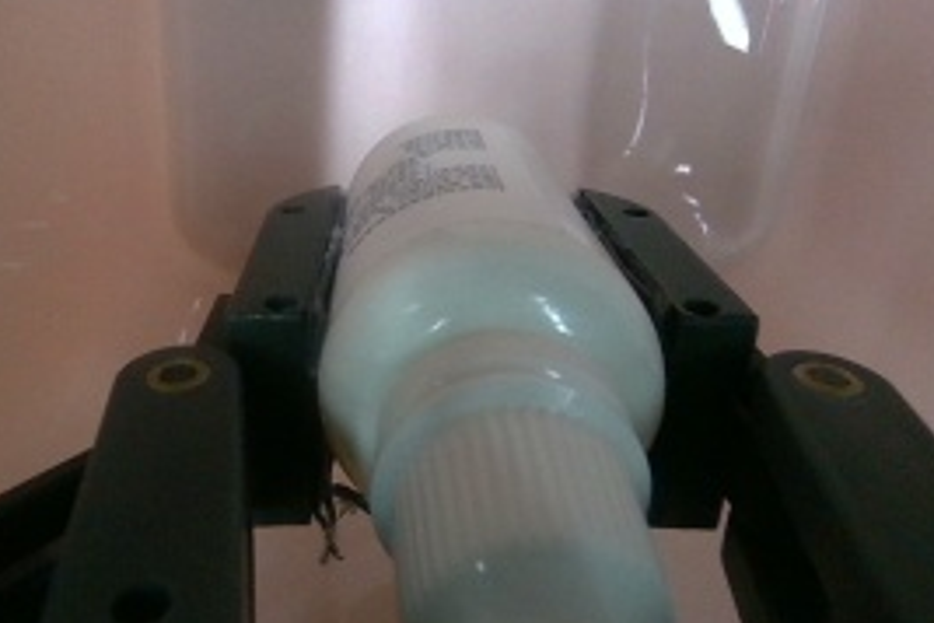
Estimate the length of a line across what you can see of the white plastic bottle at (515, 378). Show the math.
True size ~ 3.3 cm
Edge pixels: (320, 384), (662, 374)
Size in the image = sqrt((662 - 320)**2 + (384 - 374)**2) = 342 px
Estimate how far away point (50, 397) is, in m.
0.196
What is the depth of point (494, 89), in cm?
17.0
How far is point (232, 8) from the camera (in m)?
0.162
